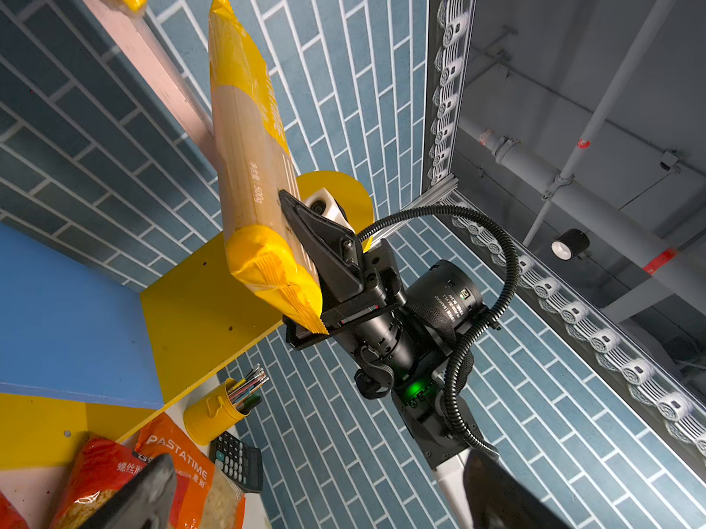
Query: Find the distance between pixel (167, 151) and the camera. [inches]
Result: Roughly 18.5 in from the viewpoint.
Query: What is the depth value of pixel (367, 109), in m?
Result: About 0.656 m from the camera.
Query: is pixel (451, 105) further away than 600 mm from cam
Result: Yep
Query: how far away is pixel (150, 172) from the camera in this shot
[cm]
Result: About 47.4 cm.
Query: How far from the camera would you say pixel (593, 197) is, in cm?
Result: It's roughly 222.9 cm from the lens.
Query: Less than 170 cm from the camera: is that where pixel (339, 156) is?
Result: Yep
